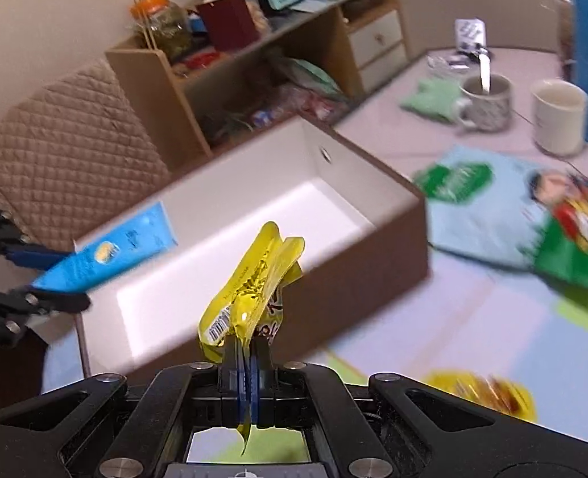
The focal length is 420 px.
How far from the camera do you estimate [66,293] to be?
26.1 centimetres

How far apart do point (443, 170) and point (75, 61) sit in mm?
1085

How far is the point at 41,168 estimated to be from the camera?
0.898 meters

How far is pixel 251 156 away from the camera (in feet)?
1.777

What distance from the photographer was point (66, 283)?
26.9 cm

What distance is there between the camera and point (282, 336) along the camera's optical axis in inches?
14.83

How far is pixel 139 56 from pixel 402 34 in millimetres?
953

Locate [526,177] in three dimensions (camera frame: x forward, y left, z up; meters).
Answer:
(0.432, -0.270, 0.070)

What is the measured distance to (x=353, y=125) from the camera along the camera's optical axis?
70.7cm

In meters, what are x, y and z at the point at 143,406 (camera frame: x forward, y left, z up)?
(0.074, 0.028, -0.032)

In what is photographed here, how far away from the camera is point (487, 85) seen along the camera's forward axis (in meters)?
0.591

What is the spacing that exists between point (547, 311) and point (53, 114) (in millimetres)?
1054

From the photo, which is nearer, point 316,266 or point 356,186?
point 316,266

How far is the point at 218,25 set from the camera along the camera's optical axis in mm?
981

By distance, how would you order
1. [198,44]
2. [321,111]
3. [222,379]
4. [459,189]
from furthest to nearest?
[321,111] → [198,44] → [459,189] → [222,379]

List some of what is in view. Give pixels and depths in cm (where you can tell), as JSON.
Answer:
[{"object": "crumpled yellow snack packet", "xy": [254, 286]}, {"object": "green pouch", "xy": [430, 98], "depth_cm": 66.5}, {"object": "quilted chair", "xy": [65, 158], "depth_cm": 93.6}, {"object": "large cartoon snack bag", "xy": [530, 215], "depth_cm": 39.3}]

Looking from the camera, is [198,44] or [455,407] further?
[198,44]

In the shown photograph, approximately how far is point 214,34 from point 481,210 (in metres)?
0.859
